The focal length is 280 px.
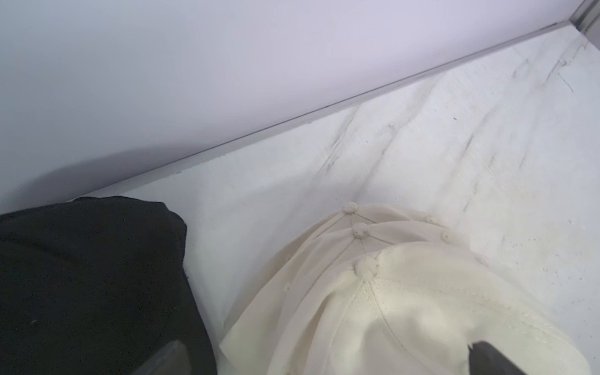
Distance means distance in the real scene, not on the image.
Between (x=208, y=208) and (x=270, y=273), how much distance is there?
10.4 centimetres

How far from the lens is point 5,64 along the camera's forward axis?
248 millimetres

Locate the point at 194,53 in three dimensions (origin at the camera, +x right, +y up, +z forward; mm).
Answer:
(-98, 120, 291)

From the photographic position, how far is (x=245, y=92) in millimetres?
351

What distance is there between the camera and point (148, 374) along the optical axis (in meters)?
0.078

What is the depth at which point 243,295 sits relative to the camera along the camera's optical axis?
0.957 ft

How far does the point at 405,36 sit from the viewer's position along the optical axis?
1.212 feet

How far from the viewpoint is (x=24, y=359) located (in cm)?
19.2

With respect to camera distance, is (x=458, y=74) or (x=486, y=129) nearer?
(x=486, y=129)

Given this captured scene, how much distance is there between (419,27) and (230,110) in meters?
0.265

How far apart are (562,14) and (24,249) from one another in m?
0.778

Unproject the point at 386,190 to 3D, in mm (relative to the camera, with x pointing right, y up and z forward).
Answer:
(108, -4, 341)

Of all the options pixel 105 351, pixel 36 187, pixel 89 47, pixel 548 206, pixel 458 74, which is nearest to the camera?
pixel 105 351

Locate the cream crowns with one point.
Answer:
(393, 320)

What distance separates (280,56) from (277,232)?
18.5cm

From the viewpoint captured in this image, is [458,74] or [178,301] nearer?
[178,301]

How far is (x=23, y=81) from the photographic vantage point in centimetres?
26.1

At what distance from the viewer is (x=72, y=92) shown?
28.2cm
